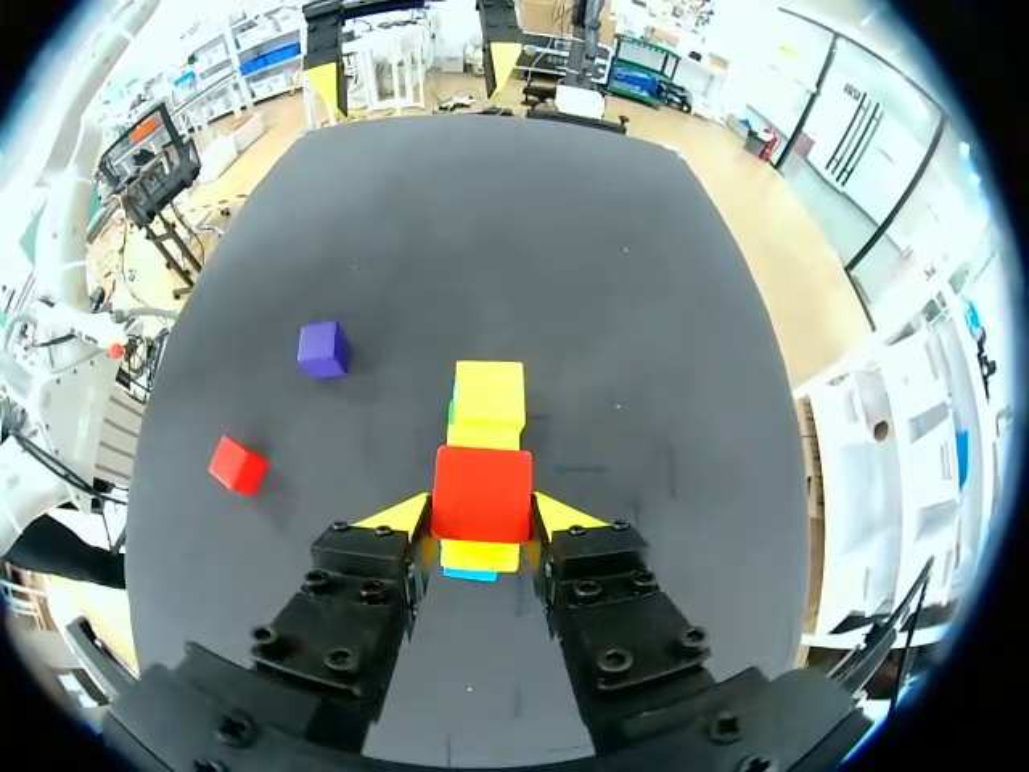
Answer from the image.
**Looking at the red cube at [484, 483], how wide is it in inches? Digits only.**
1.1

**Which of these is closer to the viewer: the red cube at [484, 483] or the purple cube at [323, 353]?**
red cube

**Estimate the yellow cube at [487, 386]'s real width, not how big it looks in the image. (in inches) Digits only.**
1.2

**The purple cube at [323, 353] is how far from the yellow cube at [487, 386] in inches? Digits only.**
5.3

